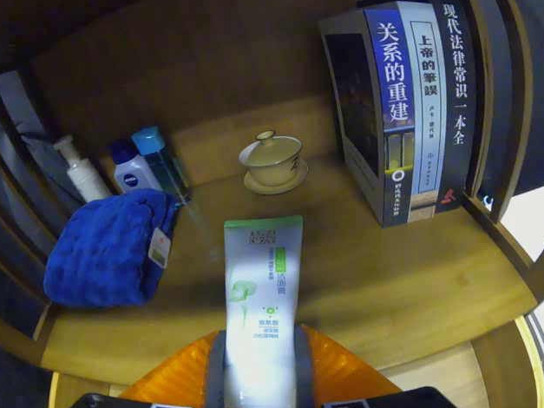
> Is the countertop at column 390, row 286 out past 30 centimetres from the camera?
No
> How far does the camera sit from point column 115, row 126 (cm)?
~38.8 centimetres
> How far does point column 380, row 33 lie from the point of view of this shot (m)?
~0.158 metres
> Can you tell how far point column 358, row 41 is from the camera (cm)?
~18.6 centimetres
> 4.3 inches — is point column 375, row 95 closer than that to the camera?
No
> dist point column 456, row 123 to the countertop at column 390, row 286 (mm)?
~183 millimetres
